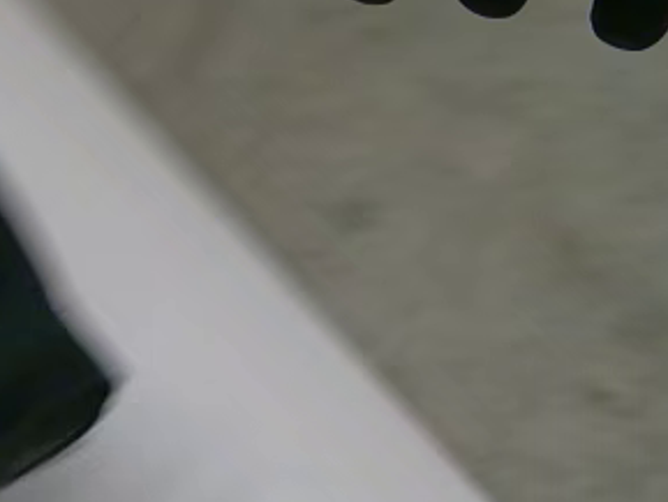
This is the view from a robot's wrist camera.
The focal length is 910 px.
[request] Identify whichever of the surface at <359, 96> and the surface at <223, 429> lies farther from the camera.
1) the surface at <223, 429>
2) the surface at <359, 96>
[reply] 2) the surface at <359, 96>
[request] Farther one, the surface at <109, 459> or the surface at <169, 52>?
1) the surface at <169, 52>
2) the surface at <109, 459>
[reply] 1) the surface at <169, 52>
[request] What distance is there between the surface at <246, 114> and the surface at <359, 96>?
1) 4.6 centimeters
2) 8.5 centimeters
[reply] 2) 8.5 centimeters
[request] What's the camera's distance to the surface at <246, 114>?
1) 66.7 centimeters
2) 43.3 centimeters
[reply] 1) 66.7 centimeters
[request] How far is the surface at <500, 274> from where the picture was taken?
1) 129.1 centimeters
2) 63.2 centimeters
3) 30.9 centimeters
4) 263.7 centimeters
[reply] 2) 63.2 centimeters
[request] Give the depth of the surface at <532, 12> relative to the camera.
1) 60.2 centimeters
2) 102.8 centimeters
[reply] 1) 60.2 centimeters
